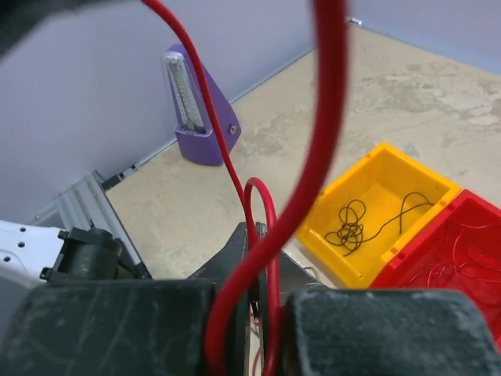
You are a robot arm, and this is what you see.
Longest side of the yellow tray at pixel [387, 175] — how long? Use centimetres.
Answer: 18.0cm
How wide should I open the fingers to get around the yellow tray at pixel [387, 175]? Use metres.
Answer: 0.116m
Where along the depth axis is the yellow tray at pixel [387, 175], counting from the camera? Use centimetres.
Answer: 46.1cm
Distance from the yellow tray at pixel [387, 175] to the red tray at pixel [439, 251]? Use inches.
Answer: 5.0in
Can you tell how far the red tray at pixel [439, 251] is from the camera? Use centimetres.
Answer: 40.6cm
